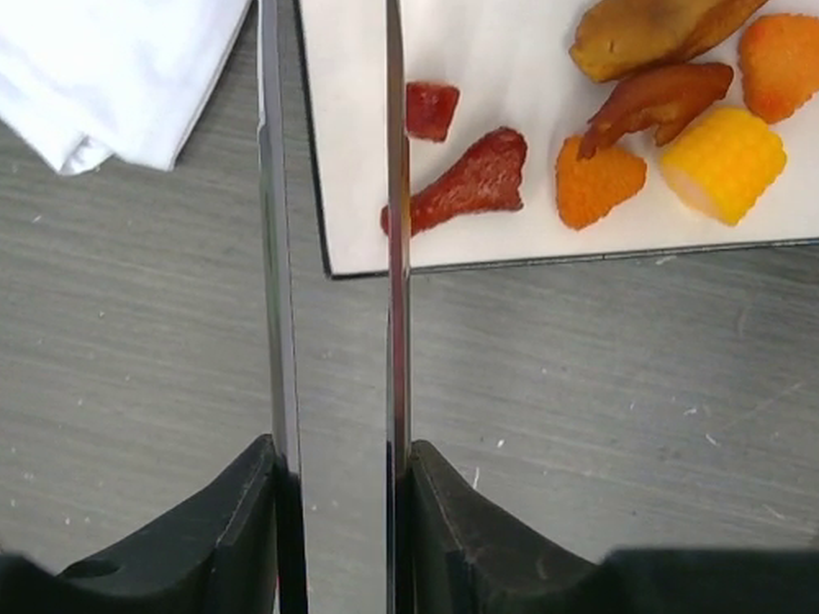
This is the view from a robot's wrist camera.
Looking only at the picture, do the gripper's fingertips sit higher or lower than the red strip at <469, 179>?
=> The gripper's fingertips are lower in the picture.
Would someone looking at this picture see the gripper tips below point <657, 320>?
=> Yes.
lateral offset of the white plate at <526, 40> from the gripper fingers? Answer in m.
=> 0.069 m to the right or so.
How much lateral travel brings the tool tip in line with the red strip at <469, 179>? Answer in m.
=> I'd say 0.047 m to the right.
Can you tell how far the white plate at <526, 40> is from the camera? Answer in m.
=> I'd say 0.245 m.
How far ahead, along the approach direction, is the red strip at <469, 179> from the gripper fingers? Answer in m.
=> Still 0.134 m.
